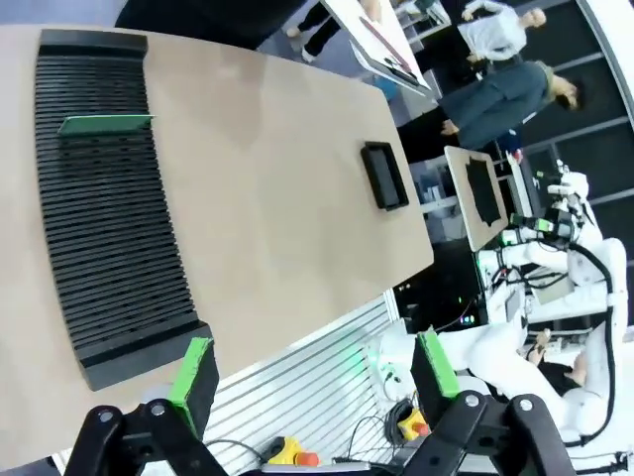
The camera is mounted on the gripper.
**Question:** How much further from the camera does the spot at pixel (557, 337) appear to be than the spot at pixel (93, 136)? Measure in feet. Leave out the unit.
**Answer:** 12

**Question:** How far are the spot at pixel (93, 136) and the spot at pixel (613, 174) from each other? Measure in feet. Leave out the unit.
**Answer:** 16

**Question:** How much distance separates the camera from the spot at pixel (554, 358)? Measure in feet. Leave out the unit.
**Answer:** 12

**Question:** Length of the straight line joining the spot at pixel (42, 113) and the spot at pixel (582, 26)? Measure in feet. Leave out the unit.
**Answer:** 17

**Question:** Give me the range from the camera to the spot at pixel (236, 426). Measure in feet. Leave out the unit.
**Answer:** 2

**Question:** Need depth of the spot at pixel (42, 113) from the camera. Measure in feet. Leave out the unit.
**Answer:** 1

